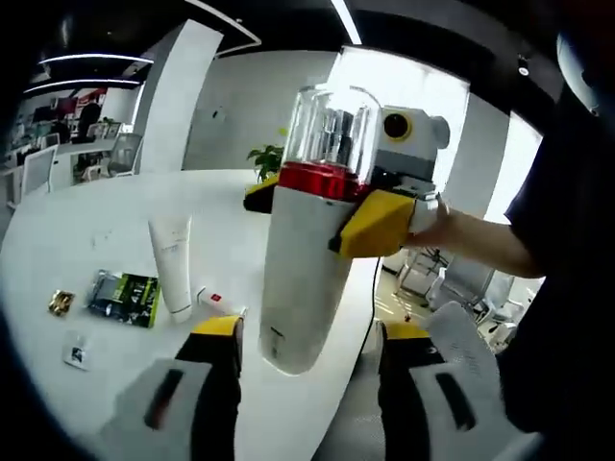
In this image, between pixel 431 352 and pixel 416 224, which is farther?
pixel 416 224

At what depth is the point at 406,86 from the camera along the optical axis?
180.5cm

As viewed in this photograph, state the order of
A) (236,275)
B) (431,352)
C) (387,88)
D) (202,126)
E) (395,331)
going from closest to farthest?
(431,352) → (395,331) → (236,275) → (387,88) → (202,126)

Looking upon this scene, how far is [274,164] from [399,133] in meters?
0.869

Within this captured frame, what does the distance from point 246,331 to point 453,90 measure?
292.7 cm

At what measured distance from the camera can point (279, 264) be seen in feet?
0.309

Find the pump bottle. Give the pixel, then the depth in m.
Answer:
[307,240], 0.086 m

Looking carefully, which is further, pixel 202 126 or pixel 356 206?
pixel 202 126

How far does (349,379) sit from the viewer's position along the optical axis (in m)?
0.252

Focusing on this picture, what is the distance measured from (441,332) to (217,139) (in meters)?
3.487

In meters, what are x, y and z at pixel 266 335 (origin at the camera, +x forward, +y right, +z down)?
(0.110, -0.027, 0.064)

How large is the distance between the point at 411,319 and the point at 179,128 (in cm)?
364.3

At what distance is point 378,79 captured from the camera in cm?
191.3

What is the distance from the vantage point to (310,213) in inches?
3.25

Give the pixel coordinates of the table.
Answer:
[86,235]

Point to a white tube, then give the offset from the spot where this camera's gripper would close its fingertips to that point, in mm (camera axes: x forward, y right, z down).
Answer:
(171,263), offset (78, -167, -11)

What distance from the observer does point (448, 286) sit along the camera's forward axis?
1.409 m

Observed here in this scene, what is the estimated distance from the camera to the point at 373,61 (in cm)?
185.3

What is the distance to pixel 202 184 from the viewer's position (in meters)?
0.871

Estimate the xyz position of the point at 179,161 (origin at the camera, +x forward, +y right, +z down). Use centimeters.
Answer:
(240.6, -194.9, -101.8)
